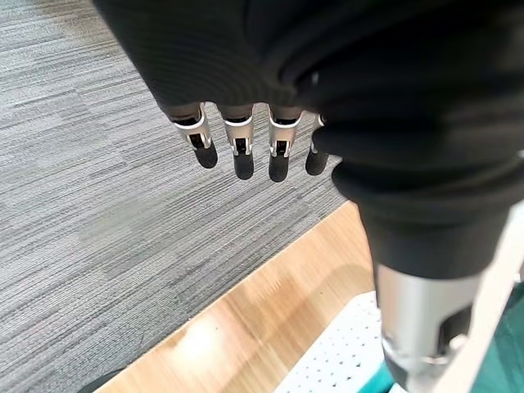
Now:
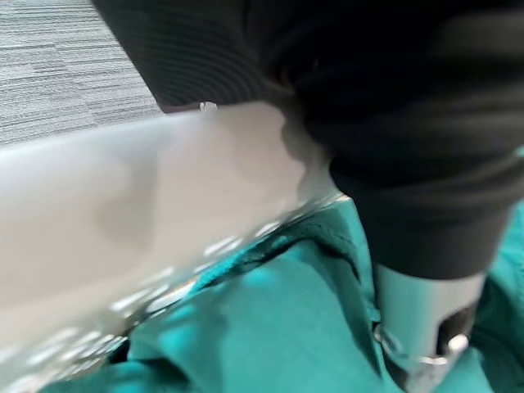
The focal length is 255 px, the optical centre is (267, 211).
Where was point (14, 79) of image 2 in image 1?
[45, 130]
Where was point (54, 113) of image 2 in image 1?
[86, 157]
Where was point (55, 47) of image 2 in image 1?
[76, 92]
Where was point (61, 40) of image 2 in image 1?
[80, 83]
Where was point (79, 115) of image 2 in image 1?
[108, 156]
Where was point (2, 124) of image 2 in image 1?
[43, 175]
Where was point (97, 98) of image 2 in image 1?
[122, 136]
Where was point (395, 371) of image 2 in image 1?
on the gripper
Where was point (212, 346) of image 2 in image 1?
out of view
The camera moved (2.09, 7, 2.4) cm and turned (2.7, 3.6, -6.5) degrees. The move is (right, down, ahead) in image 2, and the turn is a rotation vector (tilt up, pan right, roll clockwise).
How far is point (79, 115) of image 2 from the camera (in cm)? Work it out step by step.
Same point in image 1: (108, 156)
Lens distortion: small
With the camera's turn undone = (108, 156) rotated by (-2.7, -3.6, 6.5) degrees = (94, 147)
Shift in y = 147 - 115 = 32 px
Pixels from centre = 147 - 211 = -64 px
Depth = (focal length * move down - pixels from centre * move ahead) / shift = (255 * 7 - (-64) * 2.4) / 32 = (1785 - (-153.6)) / 32 = 1938.6 / 32 = 60.6 cm
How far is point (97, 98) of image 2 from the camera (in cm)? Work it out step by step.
Same point in image 1: (122, 136)
Lens distortion: small
With the camera's turn undone = (122, 136) rotated by (-2.7, -3.6, 6.5) degrees = (111, 129)
Shift in y = 129 - 98 = 31 px
Pixels from centre = 129 - 211 = -82 px
Depth = (focal length * move down - pixels from centre * move ahead) / shift = (255 * 7 - (-82) * 2.4) / 31 = (1785 - (-196.8)) / 31 = 1981.8 / 31 = 63.9 cm
